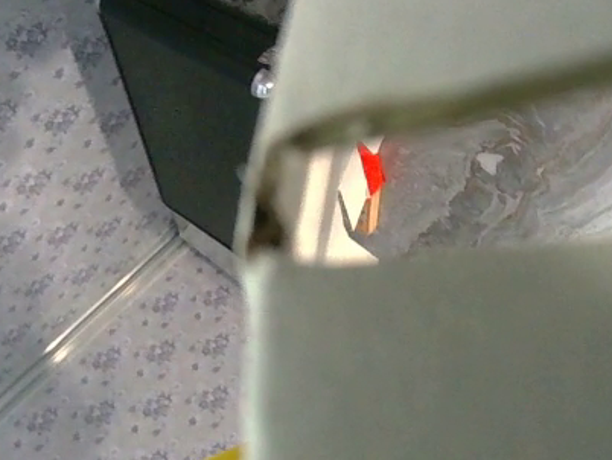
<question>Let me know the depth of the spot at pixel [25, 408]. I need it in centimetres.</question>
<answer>approx. 87.9 centimetres</answer>
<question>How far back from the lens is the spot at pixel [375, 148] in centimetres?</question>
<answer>approx. 50.7 centimetres</answer>
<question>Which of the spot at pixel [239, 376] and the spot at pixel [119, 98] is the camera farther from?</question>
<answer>the spot at pixel [239, 376]</answer>
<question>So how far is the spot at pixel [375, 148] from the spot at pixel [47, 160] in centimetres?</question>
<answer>approx. 41.6 centimetres</answer>
